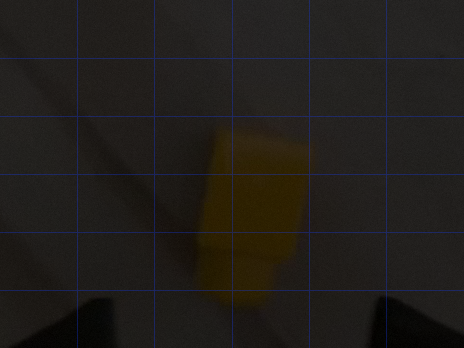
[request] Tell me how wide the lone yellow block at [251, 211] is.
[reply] ~3.4 cm
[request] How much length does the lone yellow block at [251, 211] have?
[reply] ~6.1 cm
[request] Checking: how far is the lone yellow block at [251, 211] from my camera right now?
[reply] ~20.3 cm
